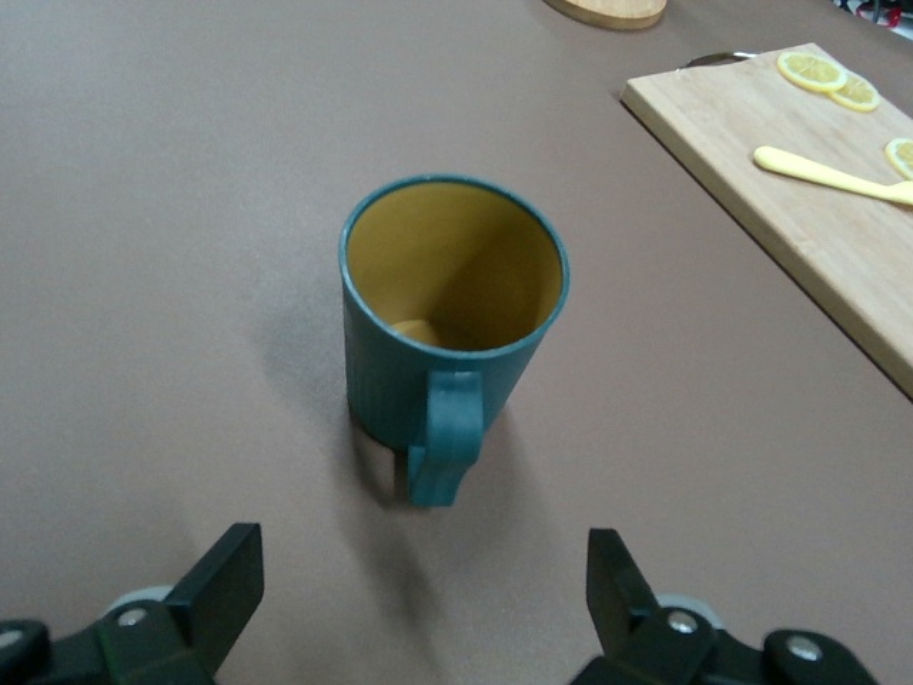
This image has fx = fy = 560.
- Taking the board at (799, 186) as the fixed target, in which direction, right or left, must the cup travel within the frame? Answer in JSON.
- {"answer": "right"}
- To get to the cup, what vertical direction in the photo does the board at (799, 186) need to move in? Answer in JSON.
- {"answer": "down"}
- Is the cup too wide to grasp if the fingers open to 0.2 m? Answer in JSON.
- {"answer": false}
